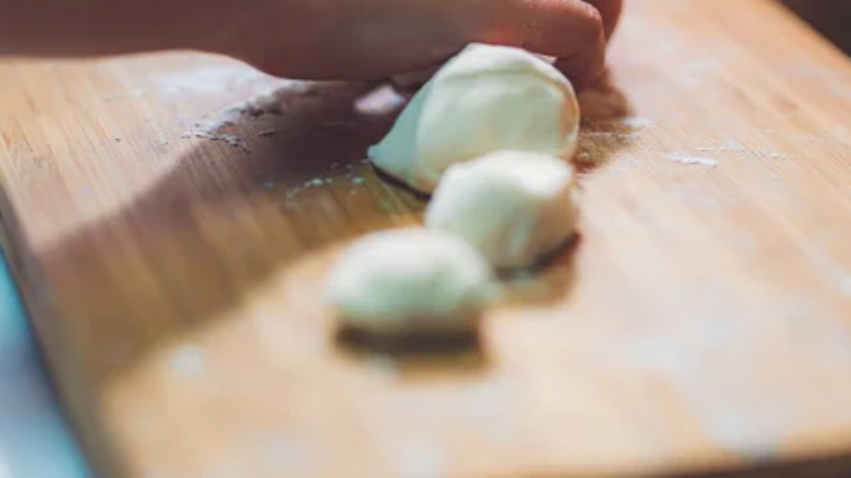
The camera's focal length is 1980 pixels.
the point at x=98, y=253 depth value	17.5 inches.
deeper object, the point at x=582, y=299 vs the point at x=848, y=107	The point at x=848, y=107.
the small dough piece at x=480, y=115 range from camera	18.4 inches.
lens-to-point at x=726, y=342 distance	16.5 inches.
